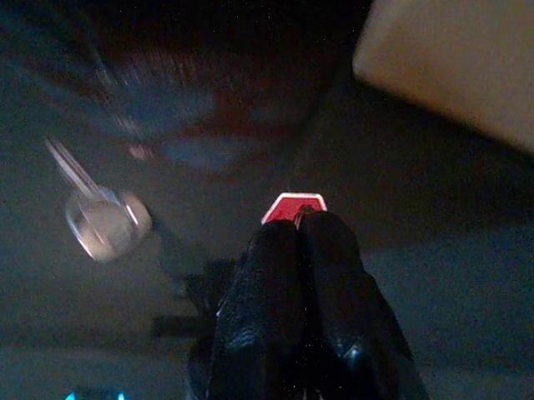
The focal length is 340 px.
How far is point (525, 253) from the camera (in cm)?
16.3
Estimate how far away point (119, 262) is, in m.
0.14
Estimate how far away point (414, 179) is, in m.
0.16
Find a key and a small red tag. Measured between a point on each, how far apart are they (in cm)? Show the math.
Key: at (99, 220), depth ≈ 13.9 cm
Small red tag: at (294, 205), depth ≈ 12.0 cm
Gap across the image ≈ 7.9 cm
Depth gap = 13.9 − 12.0 = 1.9 cm
Distance = √(gap across the image² + depth gap²) = √(7.9² + 1.9²) = 8.1 cm
